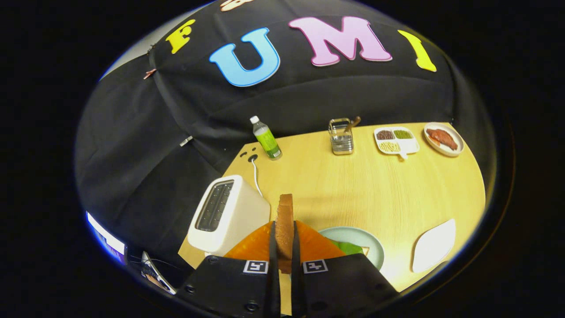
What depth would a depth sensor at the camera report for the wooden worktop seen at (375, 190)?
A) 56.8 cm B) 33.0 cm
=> B) 33.0 cm
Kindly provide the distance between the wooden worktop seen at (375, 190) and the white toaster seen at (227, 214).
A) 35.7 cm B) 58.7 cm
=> A) 35.7 cm
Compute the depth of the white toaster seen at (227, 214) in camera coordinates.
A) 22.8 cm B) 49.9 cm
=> A) 22.8 cm
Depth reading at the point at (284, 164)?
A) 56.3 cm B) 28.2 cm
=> A) 56.3 cm
